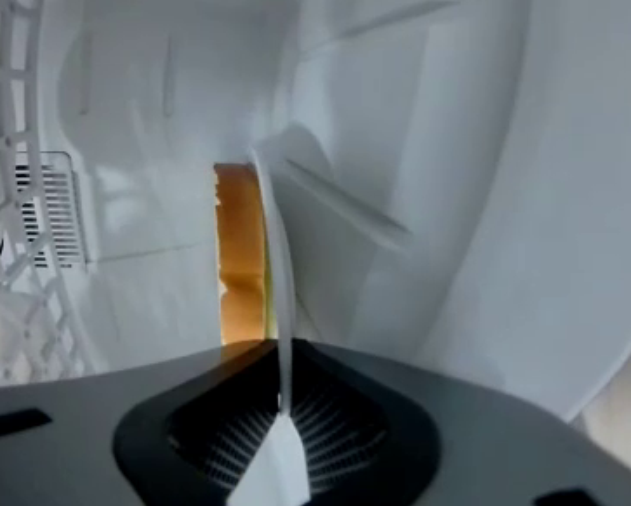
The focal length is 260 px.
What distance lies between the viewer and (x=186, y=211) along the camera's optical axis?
0.19 m

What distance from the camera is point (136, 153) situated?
0.15 meters

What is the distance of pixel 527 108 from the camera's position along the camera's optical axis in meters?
0.04

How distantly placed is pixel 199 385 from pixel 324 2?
16.8 cm

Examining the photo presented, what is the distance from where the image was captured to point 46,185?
133mm

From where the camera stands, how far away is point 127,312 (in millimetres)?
213

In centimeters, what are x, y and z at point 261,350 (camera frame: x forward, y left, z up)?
(9.9, 2.0, -3.8)

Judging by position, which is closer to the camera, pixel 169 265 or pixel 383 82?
pixel 383 82

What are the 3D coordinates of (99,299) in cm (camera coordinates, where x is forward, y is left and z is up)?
(19.6, 19.3, -4.9)

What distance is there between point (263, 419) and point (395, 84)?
0.13 metres

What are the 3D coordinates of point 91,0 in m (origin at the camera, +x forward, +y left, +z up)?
(0.085, 0.142, 0.157)

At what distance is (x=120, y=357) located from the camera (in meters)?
0.23

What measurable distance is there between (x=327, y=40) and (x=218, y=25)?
0.298 feet

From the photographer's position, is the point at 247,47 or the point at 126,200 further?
the point at 126,200

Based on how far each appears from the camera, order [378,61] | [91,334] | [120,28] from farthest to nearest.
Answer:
[91,334] > [120,28] > [378,61]

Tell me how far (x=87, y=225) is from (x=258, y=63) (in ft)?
0.60

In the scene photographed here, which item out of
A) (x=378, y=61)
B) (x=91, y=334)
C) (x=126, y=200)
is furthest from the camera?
(x=91, y=334)

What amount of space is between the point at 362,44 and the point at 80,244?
0.789ft

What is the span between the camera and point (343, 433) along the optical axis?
81 millimetres

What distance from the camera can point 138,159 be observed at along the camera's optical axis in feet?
0.52

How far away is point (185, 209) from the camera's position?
189 mm

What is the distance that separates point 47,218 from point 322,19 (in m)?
0.24
